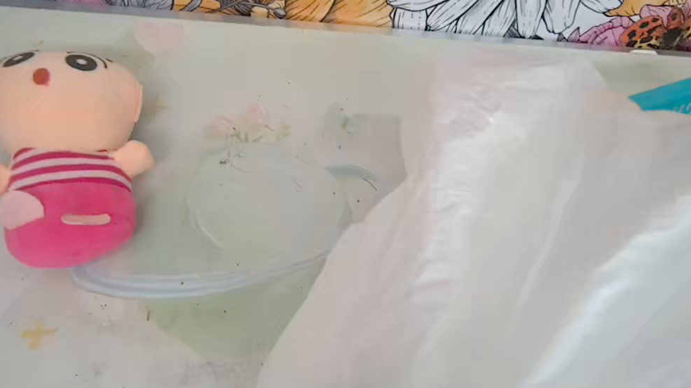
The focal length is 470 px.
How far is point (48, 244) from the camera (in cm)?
34.8
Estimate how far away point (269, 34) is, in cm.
56.0
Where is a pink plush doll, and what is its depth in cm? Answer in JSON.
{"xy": [59, 102], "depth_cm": 37.3}
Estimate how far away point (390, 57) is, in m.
0.58
